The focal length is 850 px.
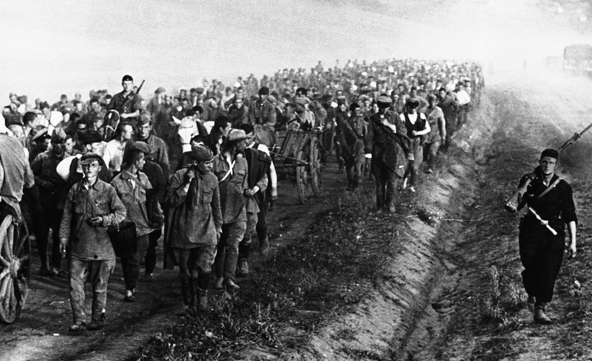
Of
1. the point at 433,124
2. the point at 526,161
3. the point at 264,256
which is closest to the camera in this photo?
the point at 264,256

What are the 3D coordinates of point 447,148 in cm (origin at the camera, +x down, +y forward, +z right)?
(-80, 2139, 383)

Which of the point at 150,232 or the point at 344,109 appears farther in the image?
the point at 344,109

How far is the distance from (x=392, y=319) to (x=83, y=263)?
371 centimetres

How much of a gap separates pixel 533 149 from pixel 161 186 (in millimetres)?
15109

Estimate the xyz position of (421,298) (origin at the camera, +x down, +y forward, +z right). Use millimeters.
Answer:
(1540, 11104, 1640)

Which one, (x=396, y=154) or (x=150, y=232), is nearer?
(x=150, y=232)

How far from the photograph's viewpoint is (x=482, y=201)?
17.6 m

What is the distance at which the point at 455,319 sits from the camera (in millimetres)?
10149

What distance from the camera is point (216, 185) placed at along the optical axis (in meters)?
8.68

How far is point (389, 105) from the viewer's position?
565 inches

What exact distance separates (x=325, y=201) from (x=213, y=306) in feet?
23.0

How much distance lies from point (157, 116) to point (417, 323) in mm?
13006

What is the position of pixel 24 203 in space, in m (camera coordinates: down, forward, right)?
(0.28, 10.44, -3.34)

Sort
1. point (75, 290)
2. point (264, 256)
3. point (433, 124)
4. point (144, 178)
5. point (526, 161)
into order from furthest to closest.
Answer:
point (526, 161) → point (433, 124) → point (264, 256) → point (144, 178) → point (75, 290)

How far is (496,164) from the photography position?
862 inches

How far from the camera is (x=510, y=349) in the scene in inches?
332

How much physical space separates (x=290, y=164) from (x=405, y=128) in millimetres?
2400

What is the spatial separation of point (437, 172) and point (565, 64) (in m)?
43.9

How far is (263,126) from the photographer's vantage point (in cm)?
1399

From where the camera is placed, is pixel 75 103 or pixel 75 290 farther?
pixel 75 103

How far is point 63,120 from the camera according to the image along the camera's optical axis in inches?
697

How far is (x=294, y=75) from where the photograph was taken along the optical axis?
112 ft
